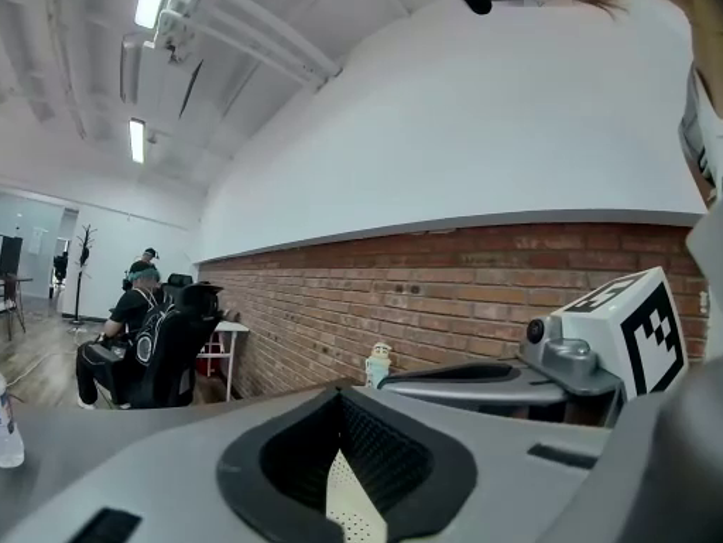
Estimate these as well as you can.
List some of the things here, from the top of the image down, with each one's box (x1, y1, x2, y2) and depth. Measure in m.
1. black office chair: [93, 283, 222, 409]; 0.950 m
2. white table: [198, 321, 250, 402]; 1.777 m
3. small figurine: [366, 342, 391, 387]; 0.755 m

